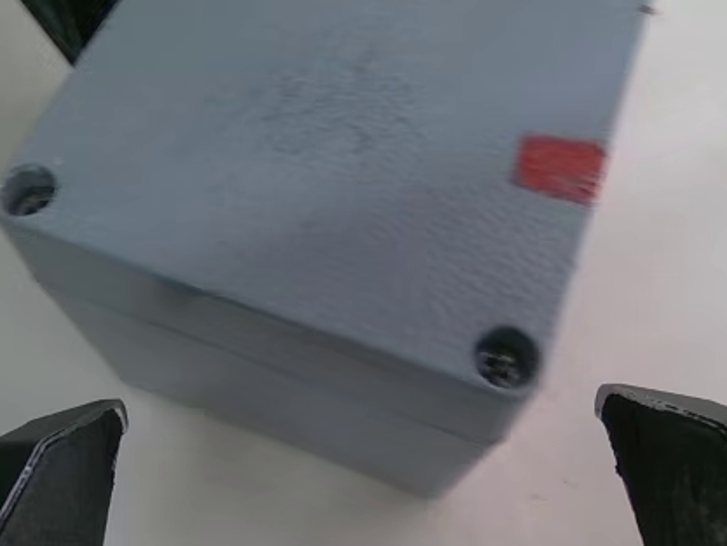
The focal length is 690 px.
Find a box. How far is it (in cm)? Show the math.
Position in the image: (333, 191)
Endpoints: (63, 86), (581, 241)
Size in pixels = √((581 − 63)² + (241 − 86)²) = 541 px
True size ≈ 7.3 cm
Distance = focal length × true size / size in pixels = 690 × 7.3 / 541 = 9.3 cm
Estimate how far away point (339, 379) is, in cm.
9.6
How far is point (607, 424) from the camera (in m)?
0.101
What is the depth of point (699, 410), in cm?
8.1
